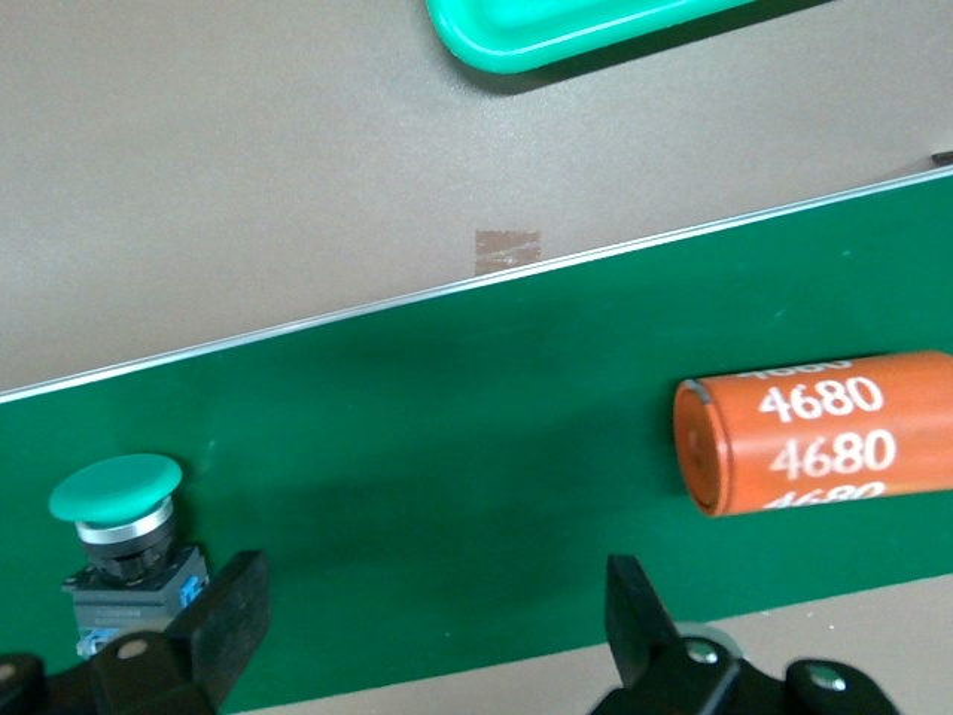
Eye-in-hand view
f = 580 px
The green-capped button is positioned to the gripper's left.
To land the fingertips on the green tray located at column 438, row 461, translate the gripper 0.1 in left, 0.7 in up and 1.8 in forward.
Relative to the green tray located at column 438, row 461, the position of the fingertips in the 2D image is lower.
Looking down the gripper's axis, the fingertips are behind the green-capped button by 1.1 in.
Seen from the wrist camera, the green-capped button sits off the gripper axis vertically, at 0.5 in up.
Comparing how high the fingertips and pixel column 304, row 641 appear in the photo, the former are higher.
